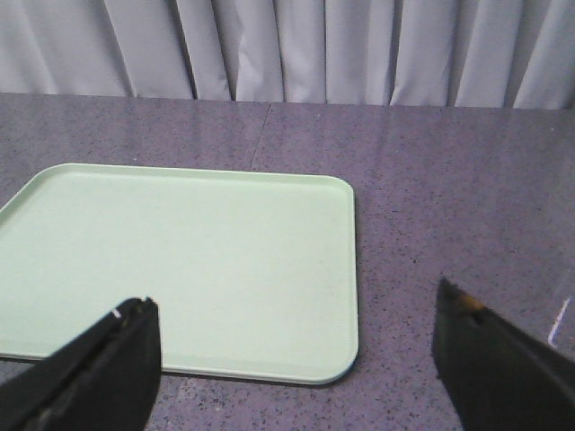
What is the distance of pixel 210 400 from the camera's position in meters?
0.32

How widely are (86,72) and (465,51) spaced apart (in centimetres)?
60.3

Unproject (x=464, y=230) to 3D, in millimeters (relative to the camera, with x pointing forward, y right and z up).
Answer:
(461, 186, -26)

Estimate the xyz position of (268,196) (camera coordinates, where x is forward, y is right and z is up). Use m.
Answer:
(0.504, -0.019, 0.010)

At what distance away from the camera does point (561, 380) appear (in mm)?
72

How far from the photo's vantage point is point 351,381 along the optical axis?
0.33 meters

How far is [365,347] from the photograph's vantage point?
1.145ft

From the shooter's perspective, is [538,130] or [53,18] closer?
[538,130]

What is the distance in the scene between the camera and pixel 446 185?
1.733 ft

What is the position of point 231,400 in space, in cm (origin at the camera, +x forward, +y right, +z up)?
(31.5, -3.8, -13.8)

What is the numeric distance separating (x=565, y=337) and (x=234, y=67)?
578 mm

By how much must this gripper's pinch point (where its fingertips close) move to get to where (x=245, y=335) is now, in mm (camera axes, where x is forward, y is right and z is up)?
(239, -34, -72)

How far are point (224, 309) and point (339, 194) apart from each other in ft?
0.66

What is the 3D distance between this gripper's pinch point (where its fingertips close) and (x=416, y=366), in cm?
25.5

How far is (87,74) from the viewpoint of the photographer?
745mm

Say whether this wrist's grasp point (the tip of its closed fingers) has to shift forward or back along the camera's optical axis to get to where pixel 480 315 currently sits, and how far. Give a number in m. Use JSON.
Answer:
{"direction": "back", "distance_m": 0.021}

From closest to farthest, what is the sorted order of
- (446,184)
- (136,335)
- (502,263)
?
(136,335), (502,263), (446,184)

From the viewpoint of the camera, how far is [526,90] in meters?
0.68

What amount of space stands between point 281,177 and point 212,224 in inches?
4.29

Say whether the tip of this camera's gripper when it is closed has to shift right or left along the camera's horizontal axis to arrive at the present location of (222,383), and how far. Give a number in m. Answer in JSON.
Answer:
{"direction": "left", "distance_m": 0.048}

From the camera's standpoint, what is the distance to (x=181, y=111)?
2.300ft

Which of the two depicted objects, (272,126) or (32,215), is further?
(272,126)

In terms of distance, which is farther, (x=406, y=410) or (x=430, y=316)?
(x=430, y=316)

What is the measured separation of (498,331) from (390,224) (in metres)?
0.39

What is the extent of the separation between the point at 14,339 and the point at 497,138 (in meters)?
0.61

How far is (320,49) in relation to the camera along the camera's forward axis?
2.227ft

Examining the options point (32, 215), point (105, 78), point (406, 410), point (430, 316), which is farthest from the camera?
point (105, 78)
